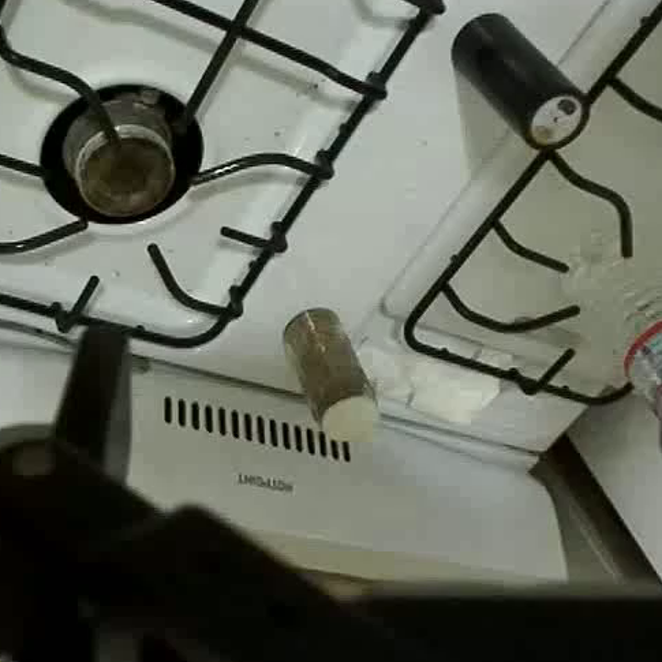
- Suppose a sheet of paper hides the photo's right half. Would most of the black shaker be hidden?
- yes
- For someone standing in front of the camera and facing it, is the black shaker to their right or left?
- left
